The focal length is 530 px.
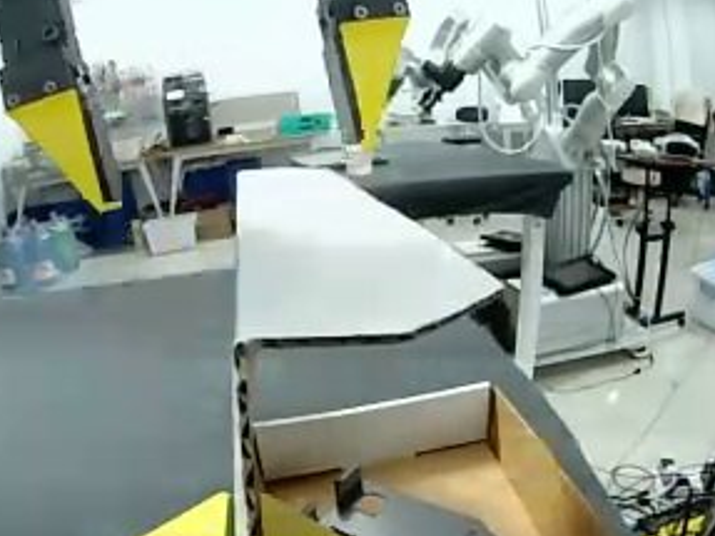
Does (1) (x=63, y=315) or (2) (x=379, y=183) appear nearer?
(1) (x=63, y=315)

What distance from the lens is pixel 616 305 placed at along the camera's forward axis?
5.811 feet

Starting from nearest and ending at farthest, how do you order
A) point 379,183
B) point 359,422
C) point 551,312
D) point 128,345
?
point 359,422, point 128,345, point 379,183, point 551,312

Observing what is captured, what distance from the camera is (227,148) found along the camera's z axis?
418.8cm

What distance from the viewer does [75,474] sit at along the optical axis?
0.277 metres

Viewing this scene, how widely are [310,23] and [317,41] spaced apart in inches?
7.20

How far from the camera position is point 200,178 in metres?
4.337

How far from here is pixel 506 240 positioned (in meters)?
2.195

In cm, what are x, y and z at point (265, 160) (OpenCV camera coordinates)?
(-78.5, -94.7, 450.9)

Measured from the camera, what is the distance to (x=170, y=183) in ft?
14.027

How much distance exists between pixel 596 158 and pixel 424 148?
2.216ft

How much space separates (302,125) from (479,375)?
168.12 inches

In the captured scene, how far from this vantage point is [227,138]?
169.51 inches

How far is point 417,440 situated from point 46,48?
0.812ft

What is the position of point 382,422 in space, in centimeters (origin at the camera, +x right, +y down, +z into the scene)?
(1.5, 8.0, 26.7)

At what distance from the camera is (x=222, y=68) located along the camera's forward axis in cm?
448.1

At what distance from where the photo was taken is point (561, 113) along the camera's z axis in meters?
1.912

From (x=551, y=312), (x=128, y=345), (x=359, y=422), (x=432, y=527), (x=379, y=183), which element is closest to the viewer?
(x=432, y=527)

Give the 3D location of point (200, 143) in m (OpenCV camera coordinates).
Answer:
(-1.288, -1.070, 4.219)

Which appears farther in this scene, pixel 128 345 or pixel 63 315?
pixel 63 315

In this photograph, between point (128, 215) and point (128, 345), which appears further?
point (128, 215)

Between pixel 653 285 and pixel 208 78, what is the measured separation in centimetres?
395.3

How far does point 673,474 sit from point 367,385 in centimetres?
126.2
